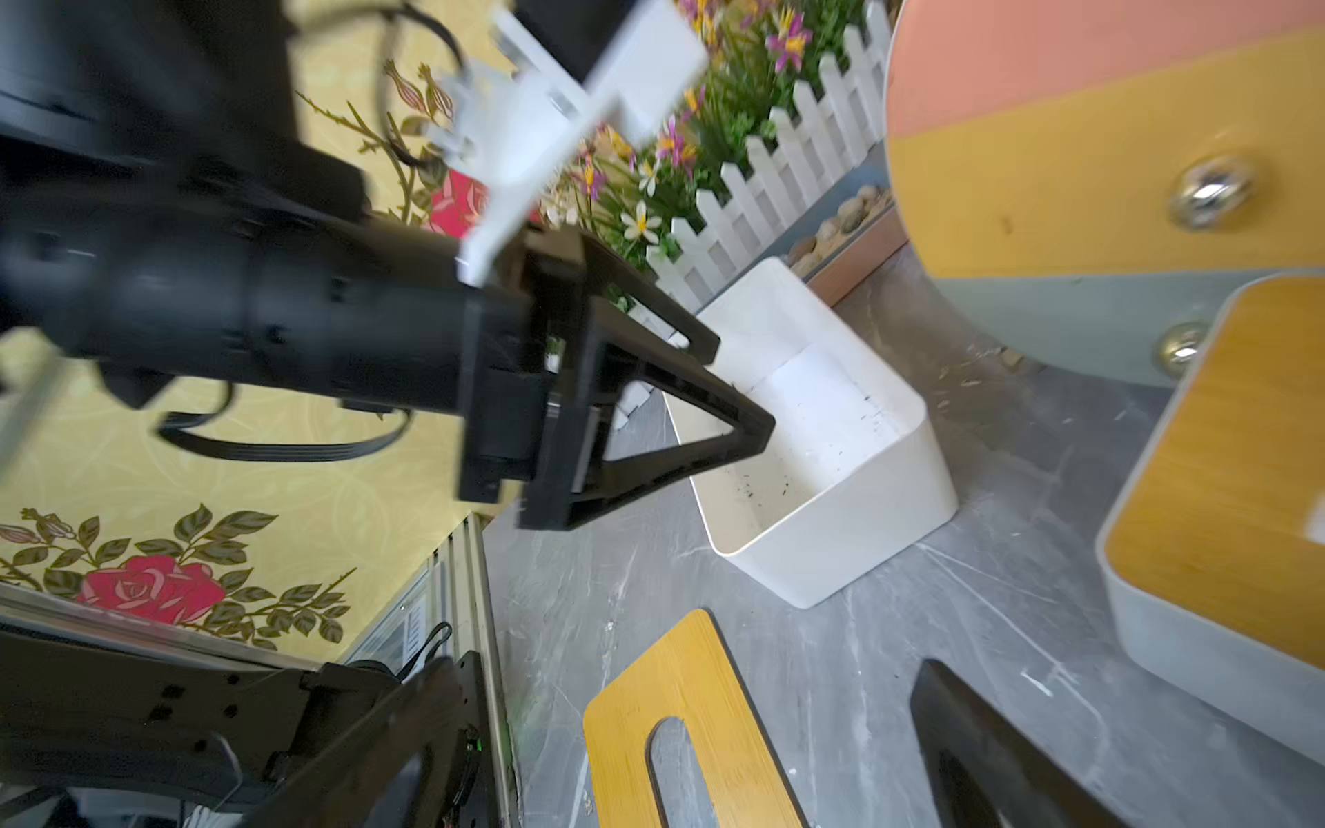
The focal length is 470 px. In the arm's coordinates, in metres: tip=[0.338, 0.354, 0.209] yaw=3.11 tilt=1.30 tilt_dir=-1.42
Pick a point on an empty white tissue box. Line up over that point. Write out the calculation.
Empty white tissue box: at (860, 530)
Spot straight below the gripper: (915, 813)
Offset right in the image ~ 0.020 m, ignoring height (the point only appears left of the landing spot because of the viewpoint)
Offset up in the image ~ 0.109 m
Image right, in the arm's axes = (cos(yaw), sin(yaw)) = (cos(3.11), sin(3.11)) = (-1.000, 0.032)
Image up, in the arm's axes = (-sin(yaw), cos(yaw)) = (-0.032, -1.000)
Move = offset right * image right + offset up * image up = 0.020 * (-1.000, 0.032) + 0.109 * (-0.032, -1.000) = (-0.023, -0.108) m
Target = tip + move = (0.338, 0.354) + (-0.023, -0.108) = (0.315, 0.246) m
Length of the move = sqrt((-0.023)**2 + (-0.108)**2) = 0.110 m
Already lined up (within 0.02 m)? 0.110 >= 0.02, so no
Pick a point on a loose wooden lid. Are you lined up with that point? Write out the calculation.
Loose wooden lid: at (689, 716)
Spot straight below the gripper: (915, 813)
Offset right in the image ~ -0.122 m
Offset up in the image ~ 0.053 m
Image right, in the arm's axes = (cos(yaw), sin(yaw)) = (cos(3.11), sin(3.11)) = (-1.000, 0.032)
Image up, in the arm's axes = (-sin(yaw), cos(yaw)) = (-0.032, -1.000)
Move = offset right * image right + offset up * image up = -0.122 * (-1.000, 0.032) + 0.053 * (-0.032, -1.000) = (0.120, -0.057) m
Target = tip + move = (0.338, 0.354) + (0.120, -0.057) = (0.458, 0.297) m
Length of the move = sqrt(0.120**2 + (-0.057)**2) = 0.133 m
Lined up (within 0.02 m)? 0.133 >= 0.02, so no
